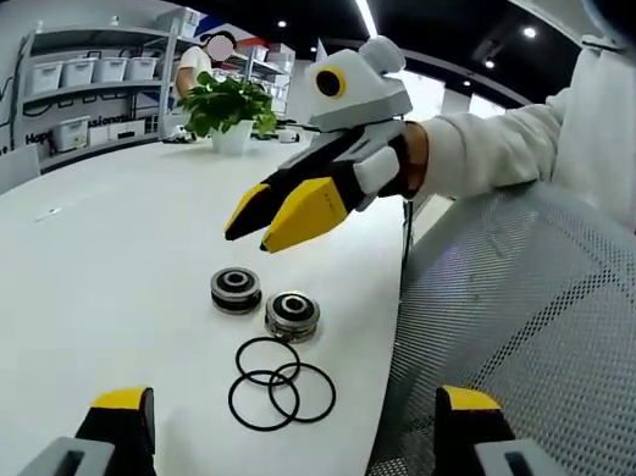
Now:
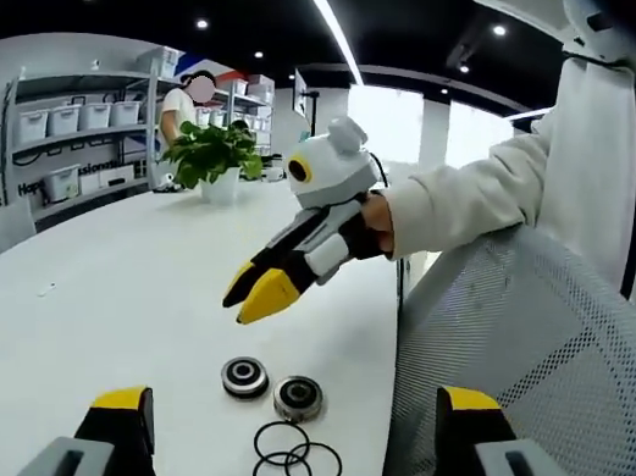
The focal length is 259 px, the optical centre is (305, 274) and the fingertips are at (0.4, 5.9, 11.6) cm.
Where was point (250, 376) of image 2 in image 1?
[242, 284]
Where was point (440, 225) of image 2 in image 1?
[469, 167]
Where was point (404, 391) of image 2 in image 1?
[402, 350]
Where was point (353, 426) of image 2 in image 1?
[351, 363]
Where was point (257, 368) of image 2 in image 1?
[251, 278]
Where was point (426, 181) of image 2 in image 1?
[458, 123]
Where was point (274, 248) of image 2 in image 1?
[292, 168]
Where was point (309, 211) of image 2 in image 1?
[333, 133]
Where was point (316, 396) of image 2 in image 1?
[313, 312]
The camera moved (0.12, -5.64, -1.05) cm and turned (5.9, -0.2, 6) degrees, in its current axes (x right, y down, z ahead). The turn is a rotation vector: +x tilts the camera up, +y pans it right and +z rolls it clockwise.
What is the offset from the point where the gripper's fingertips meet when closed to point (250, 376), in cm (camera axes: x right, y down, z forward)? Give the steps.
Match in image 1: (242, 284)
Lens distortion: too large to triangulate
Estimated depth ≈ 21.5 cm
Right of the camera ≈ -4.8 cm
Down from the camera ≈ 9.2 cm
From the fingertips = (right, down, depth) − fingertips = (-4.8, 9.2, 21.5) − (0.4, 5.9, 11.6) = (-5.2, 3.3, 9.9) cm
Would closing now pinch that exact spot? no
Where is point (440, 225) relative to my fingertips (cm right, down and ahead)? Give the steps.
Match in image 1: (469, 167)
Lens distortion: too large to triangulate
Estimated depth ≈ 24.4 cm
Right of the camera ≈ 14.3 cm
Down from the camera ≈ -5.2 cm
From the fingertips = (right, down, depth) − fingertips = (14.3, -5.2, 24.4) − (0.4, 5.9, 11.6) = (13.9, -11.1, 12.8) cm
Would closing now pinch that exact spot? no
